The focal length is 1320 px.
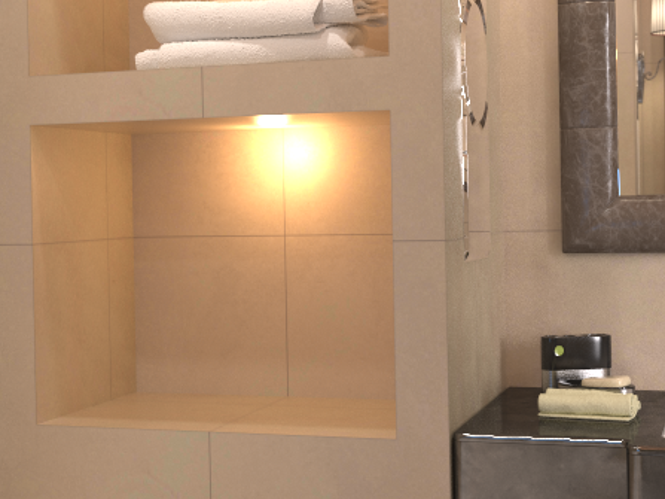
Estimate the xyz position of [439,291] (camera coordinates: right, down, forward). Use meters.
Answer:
(0.16, 0.06, 1.94)

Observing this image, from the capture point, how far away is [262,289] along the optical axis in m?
2.42

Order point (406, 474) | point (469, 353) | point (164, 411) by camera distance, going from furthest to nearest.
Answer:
point (164, 411) → point (469, 353) → point (406, 474)

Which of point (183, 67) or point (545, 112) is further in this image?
point (545, 112)

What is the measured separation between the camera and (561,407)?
81.2 inches

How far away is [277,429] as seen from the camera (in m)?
2.07

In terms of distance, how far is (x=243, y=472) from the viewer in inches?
80.4

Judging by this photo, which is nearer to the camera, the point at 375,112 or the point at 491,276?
the point at 375,112

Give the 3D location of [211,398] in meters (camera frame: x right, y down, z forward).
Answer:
(-0.22, 0.27, 2.40)

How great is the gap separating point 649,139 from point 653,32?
19 centimetres

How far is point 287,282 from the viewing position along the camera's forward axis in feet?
7.89

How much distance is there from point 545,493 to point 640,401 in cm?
38

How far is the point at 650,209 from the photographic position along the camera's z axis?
2.30m

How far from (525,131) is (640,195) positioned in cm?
23

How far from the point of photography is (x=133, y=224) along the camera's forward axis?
2.49 meters

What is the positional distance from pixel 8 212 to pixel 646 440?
1.06 metres

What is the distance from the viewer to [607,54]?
2.31 meters

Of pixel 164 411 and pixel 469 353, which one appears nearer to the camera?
pixel 469 353

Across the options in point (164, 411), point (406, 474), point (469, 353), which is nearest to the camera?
point (406, 474)

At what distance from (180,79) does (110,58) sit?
0.41 m

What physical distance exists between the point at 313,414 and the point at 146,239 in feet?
1.70

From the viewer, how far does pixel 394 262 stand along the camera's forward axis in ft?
6.42

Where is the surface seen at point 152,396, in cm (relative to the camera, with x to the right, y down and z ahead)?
(-33, 27, 244)
